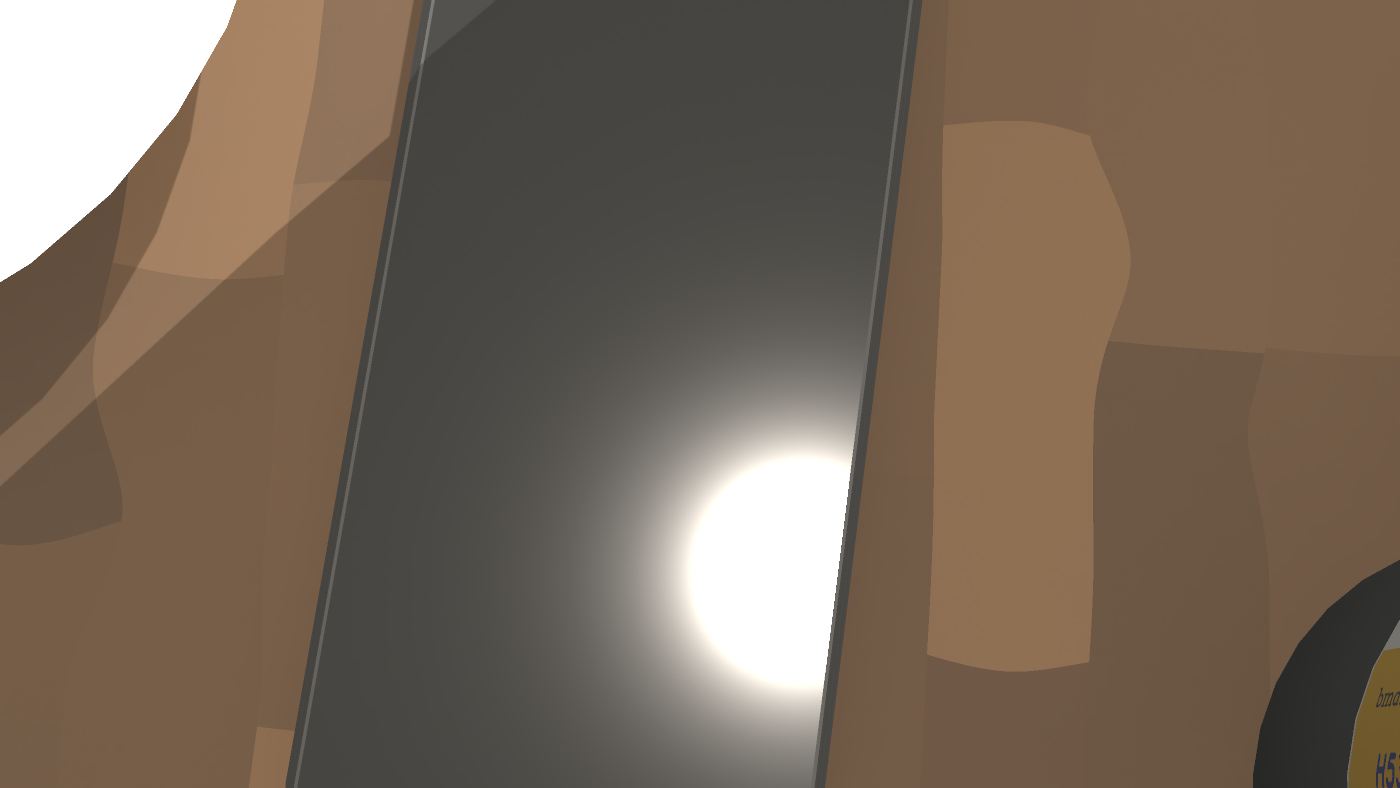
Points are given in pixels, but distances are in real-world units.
> what is distance between the point at x=679, y=237 and the point at x=351, y=18
2.4 inches.
> What's the camera's distance to the point at x=351, y=18?
11.5 inches.
> The point at x=626, y=432 is how far from the camera?
10.7 inches.
> distance from camera to the point at x=510, y=119?
11.1 inches.
> Find the distance between the point at x=94, y=581 and the camera.
10.9 inches.
> From where this photo was taken, how far away is the point at x=782, y=518?
10.7 inches.
> Please determine how far apart the point at x=782, y=518 and the point at x=510, y=119 are.
2.7 inches.
> How far is the point at x=626, y=432 away from the point at x=325, y=572?
1.8 inches.
